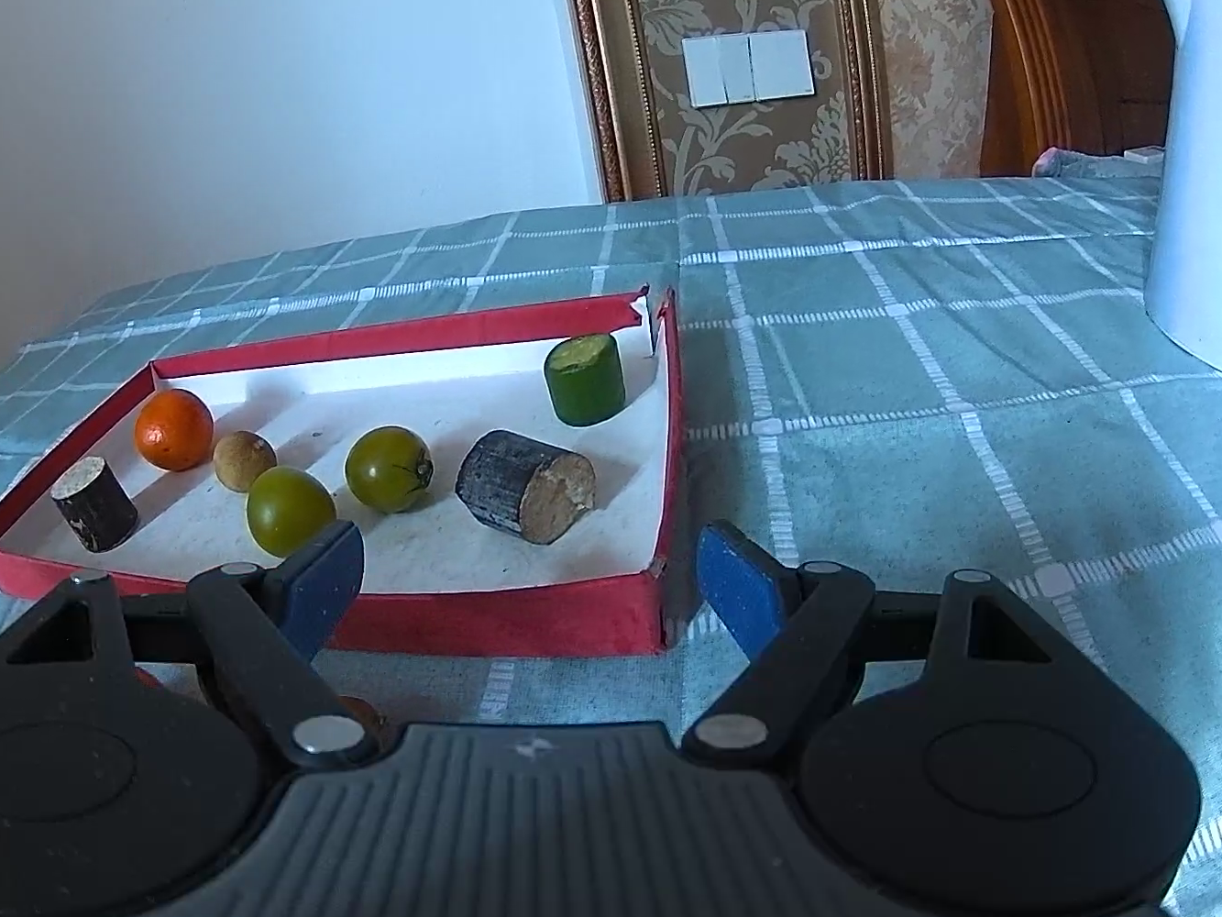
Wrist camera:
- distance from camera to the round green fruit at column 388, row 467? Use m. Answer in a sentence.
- In this image, the depth of the round green fruit at column 388, row 467 is roughly 0.258 m.
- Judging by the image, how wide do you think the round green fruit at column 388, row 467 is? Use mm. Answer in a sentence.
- The width of the round green fruit at column 388, row 467 is 34 mm.
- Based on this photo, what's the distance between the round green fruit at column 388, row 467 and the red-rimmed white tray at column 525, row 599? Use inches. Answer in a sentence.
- In the real scene, the round green fruit at column 388, row 467 and the red-rimmed white tray at column 525, row 599 are separated by 3.9 in, point to point.
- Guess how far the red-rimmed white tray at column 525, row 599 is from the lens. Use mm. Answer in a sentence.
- The red-rimmed white tray at column 525, row 599 sits 176 mm from the camera.
